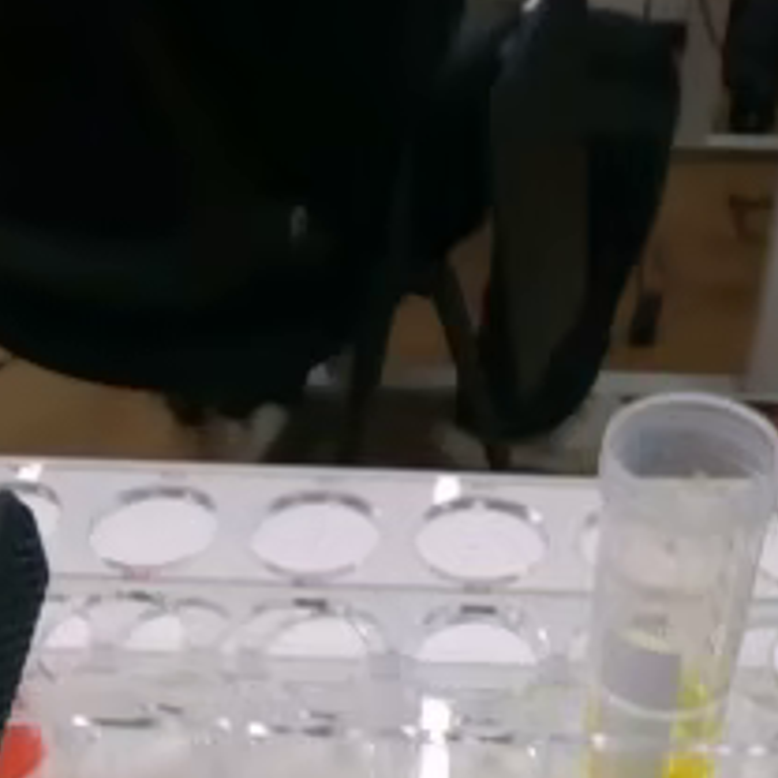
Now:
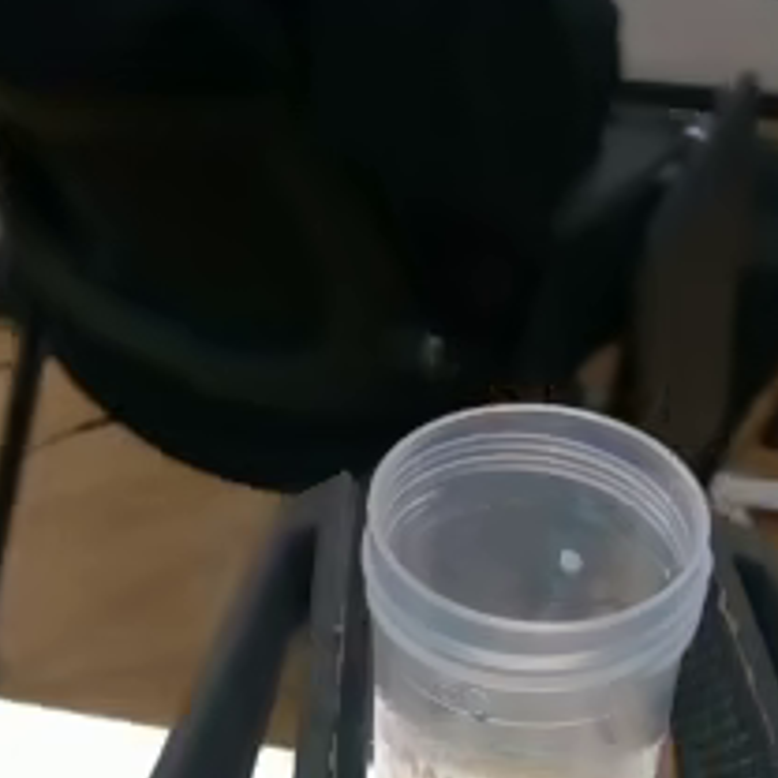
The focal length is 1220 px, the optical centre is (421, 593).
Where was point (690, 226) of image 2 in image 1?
[532, 89]
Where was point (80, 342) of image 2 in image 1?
out of view
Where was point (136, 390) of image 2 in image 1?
[12, 308]
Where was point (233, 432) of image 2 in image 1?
[113, 335]
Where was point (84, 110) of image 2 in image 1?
out of view
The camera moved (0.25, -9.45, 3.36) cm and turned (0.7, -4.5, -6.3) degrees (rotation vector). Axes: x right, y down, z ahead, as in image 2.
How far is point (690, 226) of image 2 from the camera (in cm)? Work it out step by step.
Match in image 1: (532, 89)
Lens distortion: small
Corrected for the turn = (532, 89) rotated by (-0.7, 4.5, 6.3) degrees = (683, 121)
Disparity in y = 121 - 226 = -105 px
Pixels from centre = 121 - 593 = -472 px
Depth = (focal length · move down - pixels from centre · move ahead) / disparity = (1220 · (-9.45) - (-472) · 3.36) / (-105) = (-11529 - (-1585.92)) / (-105) = -9943.08 / (-105) = 94.7 cm
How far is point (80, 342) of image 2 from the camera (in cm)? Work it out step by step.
Match in image 1: out of view, so can't triangulate
Depth by eye ≈ 108.2 cm
